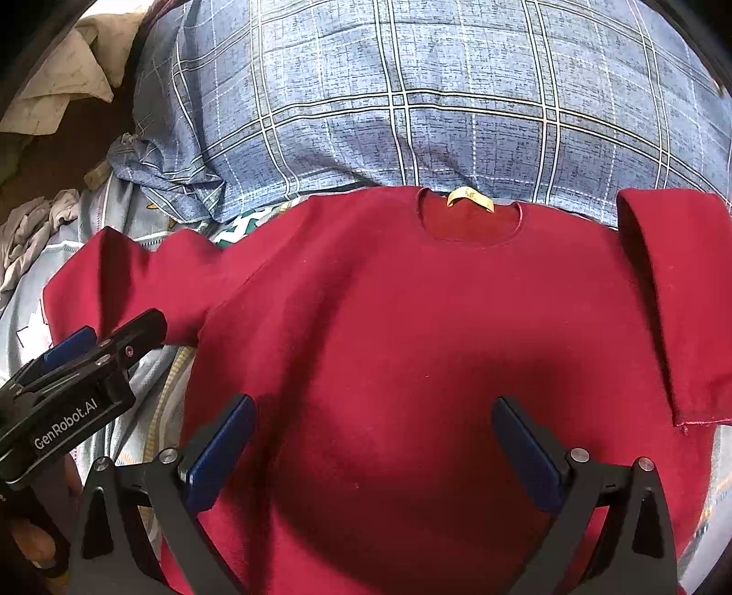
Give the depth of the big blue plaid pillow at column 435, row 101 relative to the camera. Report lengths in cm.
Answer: 20.1cm
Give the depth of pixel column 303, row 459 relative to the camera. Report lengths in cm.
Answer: 11.5cm
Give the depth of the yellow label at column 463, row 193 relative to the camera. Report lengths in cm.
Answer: 22.7cm
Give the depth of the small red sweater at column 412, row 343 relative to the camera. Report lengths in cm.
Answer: 14.6cm
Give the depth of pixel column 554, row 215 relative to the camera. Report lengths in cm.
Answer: 20.1cm
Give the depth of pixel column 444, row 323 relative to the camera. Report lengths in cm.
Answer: 15.1cm
